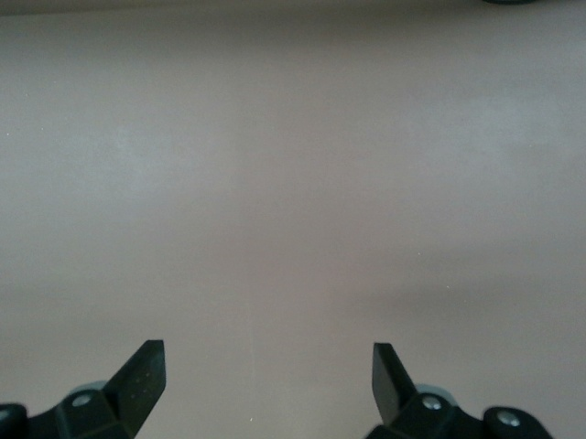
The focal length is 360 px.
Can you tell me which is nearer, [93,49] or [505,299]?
[93,49]

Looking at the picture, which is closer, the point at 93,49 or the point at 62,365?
the point at 93,49

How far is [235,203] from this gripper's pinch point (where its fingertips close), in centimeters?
46.0

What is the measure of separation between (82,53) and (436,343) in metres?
0.783

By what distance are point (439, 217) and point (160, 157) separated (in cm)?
48.7

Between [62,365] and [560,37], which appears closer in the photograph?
[560,37]

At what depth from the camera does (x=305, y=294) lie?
2.034 feet

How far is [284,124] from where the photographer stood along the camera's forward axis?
0.595 metres

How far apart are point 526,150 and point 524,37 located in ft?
0.615

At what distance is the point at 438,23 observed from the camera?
582 millimetres

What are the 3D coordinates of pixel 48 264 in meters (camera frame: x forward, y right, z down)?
(0.612, -0.431, 0.077)

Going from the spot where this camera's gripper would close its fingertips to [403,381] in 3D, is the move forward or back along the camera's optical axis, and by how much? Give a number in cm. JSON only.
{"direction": "back", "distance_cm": 4.7}

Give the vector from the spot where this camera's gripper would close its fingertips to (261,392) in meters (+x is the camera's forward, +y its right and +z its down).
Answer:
(0.472, -0.050, 0.250)

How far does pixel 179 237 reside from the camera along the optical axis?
2.000 feet

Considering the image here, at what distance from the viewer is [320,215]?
0.608 meters

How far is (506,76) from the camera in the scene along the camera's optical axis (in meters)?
0.591

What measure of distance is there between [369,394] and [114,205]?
0.560m

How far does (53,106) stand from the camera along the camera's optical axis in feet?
1.932

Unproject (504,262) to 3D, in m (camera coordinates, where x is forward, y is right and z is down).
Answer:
(0.617, 0.366, 0.074)

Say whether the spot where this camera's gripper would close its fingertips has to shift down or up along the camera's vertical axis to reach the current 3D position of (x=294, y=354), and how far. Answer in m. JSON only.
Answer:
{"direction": "down", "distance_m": 0.178}

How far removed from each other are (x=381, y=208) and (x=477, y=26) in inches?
13.41

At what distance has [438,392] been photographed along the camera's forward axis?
638 mm

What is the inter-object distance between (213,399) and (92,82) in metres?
0.588

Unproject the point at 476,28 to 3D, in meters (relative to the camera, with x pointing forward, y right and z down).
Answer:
(0.583, 0.301, -0.320)

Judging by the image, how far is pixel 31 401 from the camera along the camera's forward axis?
2.077ft
